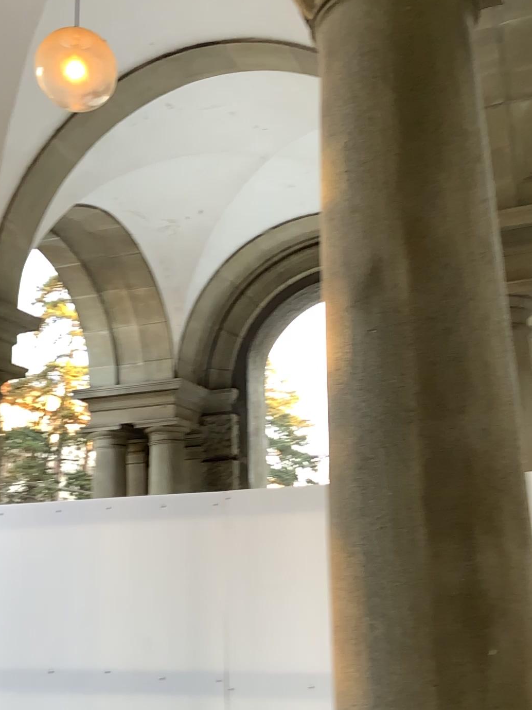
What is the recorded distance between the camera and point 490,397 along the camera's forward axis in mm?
1537

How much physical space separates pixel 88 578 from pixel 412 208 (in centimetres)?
386

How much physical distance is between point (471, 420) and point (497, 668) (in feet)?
1.41

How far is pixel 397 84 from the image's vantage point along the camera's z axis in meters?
1.68

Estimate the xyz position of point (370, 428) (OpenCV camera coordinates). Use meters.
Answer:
(0.20, 0.14, 1.55)

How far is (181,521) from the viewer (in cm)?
473

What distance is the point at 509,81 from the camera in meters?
4.56

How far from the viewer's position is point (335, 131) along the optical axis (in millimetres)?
1753

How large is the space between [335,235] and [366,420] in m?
0.39

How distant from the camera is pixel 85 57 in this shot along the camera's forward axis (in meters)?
4.06

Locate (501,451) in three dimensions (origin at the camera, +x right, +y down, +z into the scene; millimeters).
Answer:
(438, 180, 1521)

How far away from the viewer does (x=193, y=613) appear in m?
4.59

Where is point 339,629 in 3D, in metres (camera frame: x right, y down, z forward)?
(0.14, 0.52, 1.54)

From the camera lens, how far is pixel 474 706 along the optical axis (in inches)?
54.0

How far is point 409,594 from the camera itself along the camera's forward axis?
144 cm

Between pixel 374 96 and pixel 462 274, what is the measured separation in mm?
418

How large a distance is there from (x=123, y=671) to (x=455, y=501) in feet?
12.2

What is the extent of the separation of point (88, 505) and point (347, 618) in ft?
12.1
